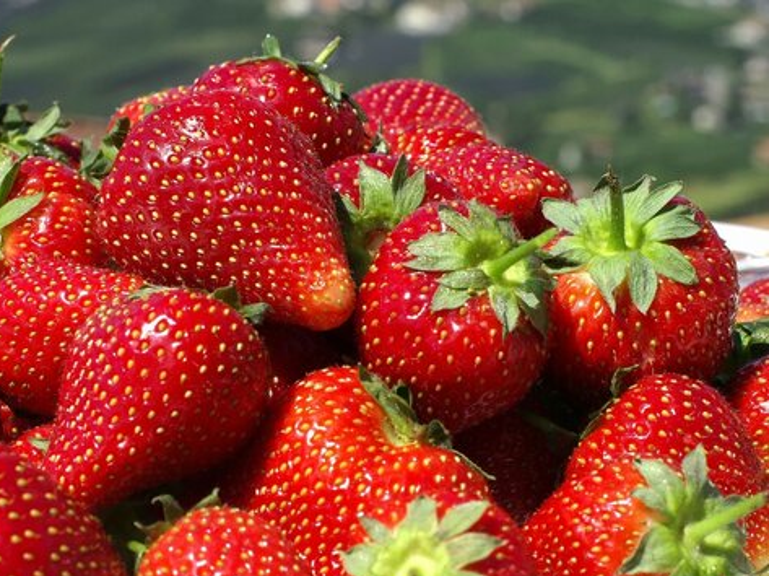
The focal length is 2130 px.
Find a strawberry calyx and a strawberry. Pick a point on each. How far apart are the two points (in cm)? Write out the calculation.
Strawberry calyx: at (691, 537), depth: about 31.0 cm
Strawberry: at (338, 458), depth: about 31.5 cm
Difference in the image plane: about 5.2 cm
Depth difference = 31.5 - 31.0 = 0.5 cm
Distance = sqrt(difference in the image plane^2 + depth difference^2) = sqrt(5.2^2 + 0.5^2) = 5.2 cm
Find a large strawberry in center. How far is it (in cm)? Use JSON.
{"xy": [230, 209], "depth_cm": 33.1}
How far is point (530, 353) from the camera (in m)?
0.328
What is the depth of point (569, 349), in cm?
34.1
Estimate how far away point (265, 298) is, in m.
0.336
